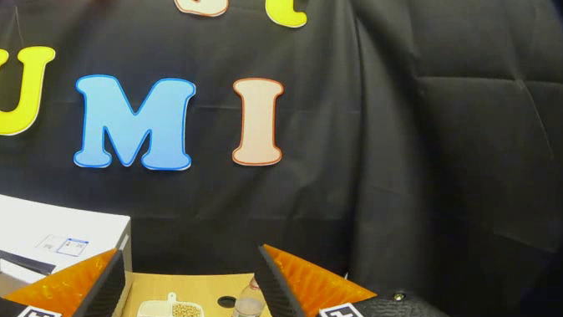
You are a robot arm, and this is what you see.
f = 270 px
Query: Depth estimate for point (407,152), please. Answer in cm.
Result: 69.5 centimetres
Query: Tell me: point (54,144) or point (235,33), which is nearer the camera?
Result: Point (54,144)
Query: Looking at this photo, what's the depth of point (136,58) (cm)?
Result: 61.6 centimetres
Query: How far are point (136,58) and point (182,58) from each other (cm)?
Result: 13.6 centimetres
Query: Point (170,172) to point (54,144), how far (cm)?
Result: 35.8 centimetres
